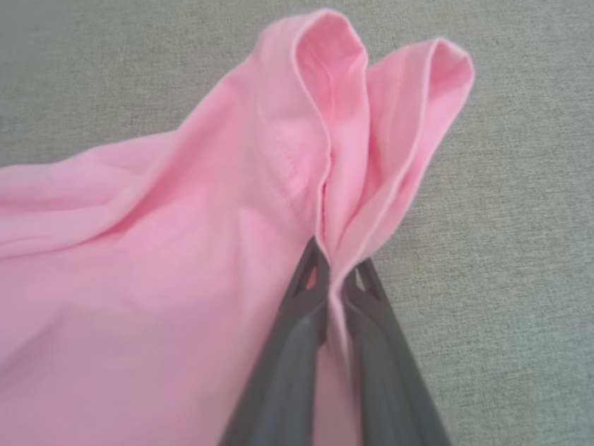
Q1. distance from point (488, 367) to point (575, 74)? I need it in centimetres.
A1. About 16.4 centimetres apart.

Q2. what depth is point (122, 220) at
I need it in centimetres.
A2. Close to 16.5 centimetres.

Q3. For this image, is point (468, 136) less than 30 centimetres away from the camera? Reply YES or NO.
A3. YES

